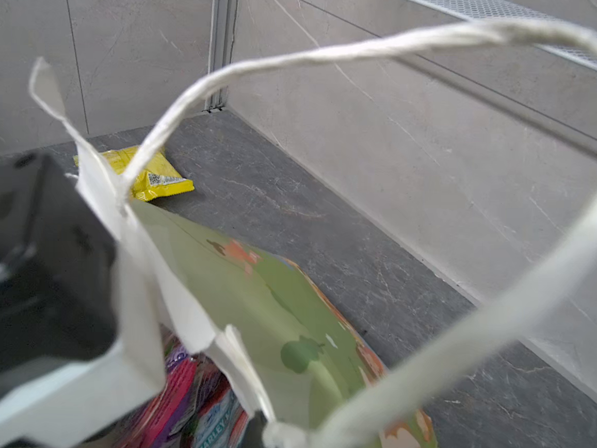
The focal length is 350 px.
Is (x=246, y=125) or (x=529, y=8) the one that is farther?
(x=246, y=125)

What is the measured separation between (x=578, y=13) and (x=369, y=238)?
0.322m

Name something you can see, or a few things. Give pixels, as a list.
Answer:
- cord handle (549, 292)
- paper bag (291, 302)

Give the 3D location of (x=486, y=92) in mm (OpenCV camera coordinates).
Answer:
(226, -149, 449)

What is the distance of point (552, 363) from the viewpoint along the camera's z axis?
465 millimetres

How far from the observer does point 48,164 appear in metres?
0.075

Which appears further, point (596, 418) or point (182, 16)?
point (182, 16)

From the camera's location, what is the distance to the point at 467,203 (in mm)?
500

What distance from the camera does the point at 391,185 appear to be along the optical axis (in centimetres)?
57.3

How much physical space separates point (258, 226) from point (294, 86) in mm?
284

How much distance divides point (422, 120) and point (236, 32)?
42.8 centimetres

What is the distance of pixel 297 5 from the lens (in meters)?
0.592

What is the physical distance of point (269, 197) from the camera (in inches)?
21.87

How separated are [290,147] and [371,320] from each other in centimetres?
38.3

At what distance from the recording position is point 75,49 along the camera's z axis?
0.546 metres

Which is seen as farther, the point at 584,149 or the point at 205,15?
the point at 205,15

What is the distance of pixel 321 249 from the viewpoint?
0.501m

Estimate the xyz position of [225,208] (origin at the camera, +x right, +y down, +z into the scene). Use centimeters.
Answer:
(-11.2, -2.1, 51.3)
